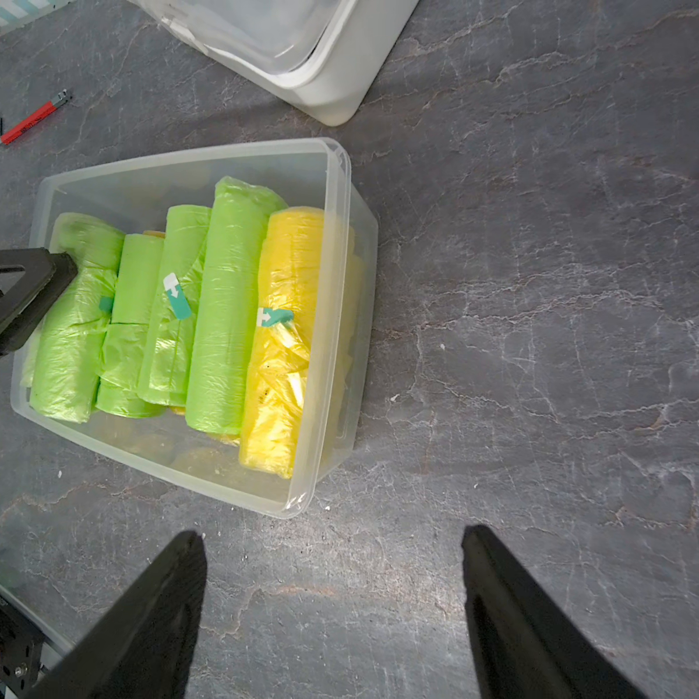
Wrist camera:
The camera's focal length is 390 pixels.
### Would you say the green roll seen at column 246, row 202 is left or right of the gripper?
left

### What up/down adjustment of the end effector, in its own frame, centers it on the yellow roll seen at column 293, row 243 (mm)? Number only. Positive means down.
-35

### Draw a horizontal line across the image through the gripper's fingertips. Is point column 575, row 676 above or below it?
below

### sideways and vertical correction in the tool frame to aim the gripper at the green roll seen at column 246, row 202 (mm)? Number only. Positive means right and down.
[-52, -50]

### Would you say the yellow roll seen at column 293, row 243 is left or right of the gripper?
left

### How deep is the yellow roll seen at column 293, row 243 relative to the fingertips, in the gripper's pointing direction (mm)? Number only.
152

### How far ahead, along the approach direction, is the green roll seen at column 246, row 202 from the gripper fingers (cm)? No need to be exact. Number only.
18

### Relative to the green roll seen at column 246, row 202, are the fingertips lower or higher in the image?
lower

